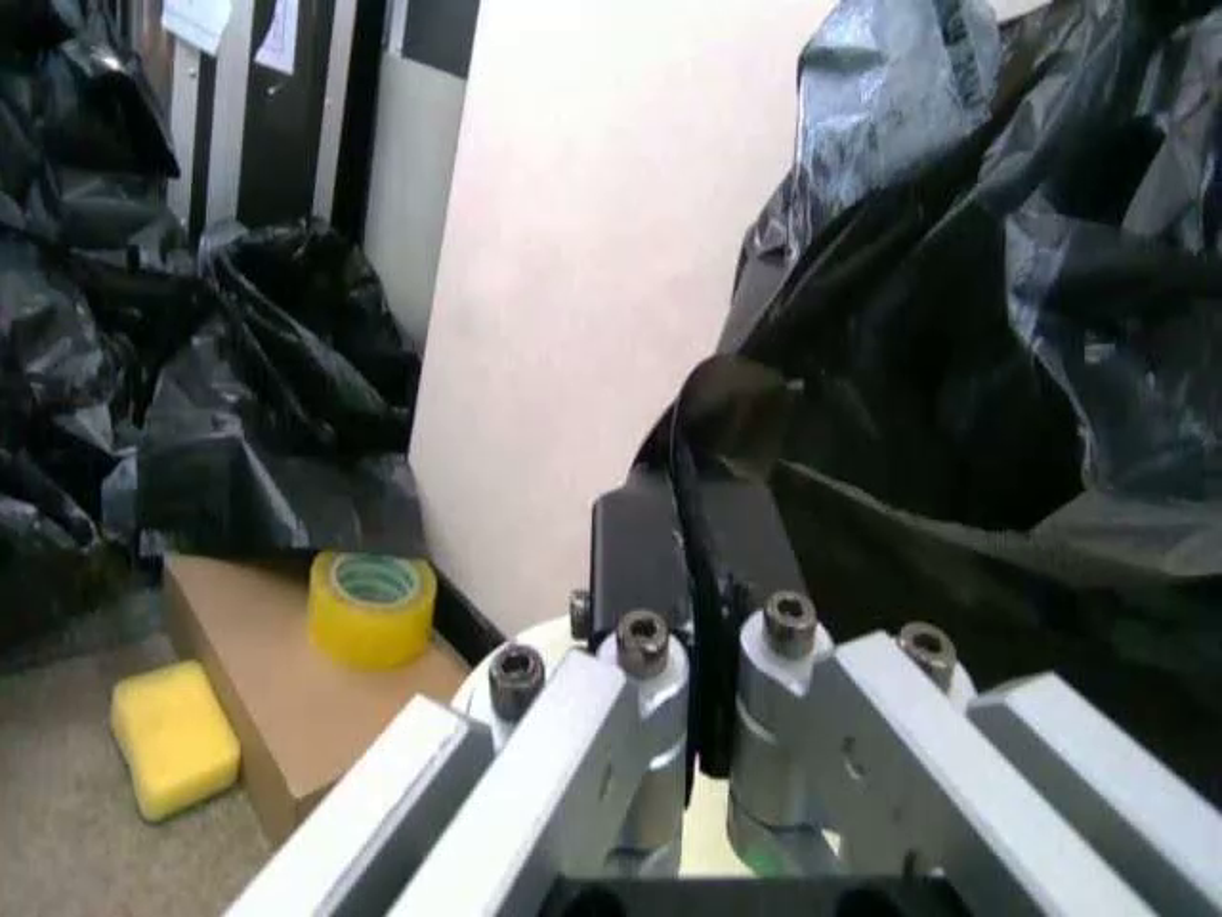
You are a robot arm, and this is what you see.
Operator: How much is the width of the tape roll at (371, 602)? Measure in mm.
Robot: 113 millimetres
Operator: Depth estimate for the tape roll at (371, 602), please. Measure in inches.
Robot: 23.0 inches
